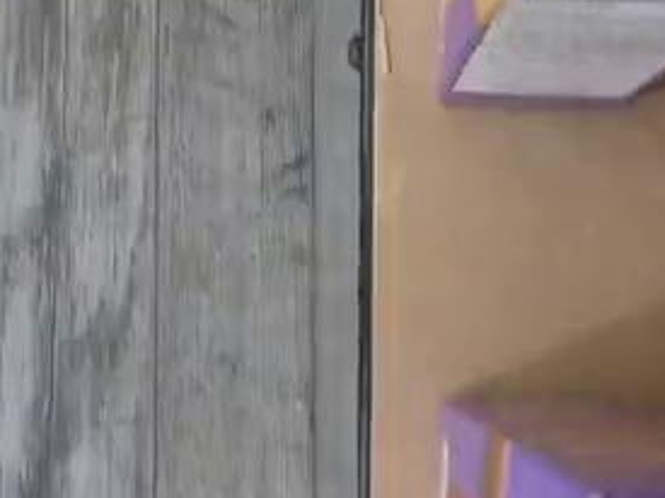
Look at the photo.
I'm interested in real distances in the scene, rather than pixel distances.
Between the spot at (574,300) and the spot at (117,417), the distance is fifteen centimetres.
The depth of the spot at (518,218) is thirty-seven centimetres.
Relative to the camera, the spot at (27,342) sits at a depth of forty-three centimetres.
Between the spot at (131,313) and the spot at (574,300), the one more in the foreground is the spot at (574,300).
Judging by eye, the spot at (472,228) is thirty-seven centimetres from the camera.
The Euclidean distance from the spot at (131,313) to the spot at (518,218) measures thirteen centimetres.
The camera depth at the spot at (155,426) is forty-three centimetres.
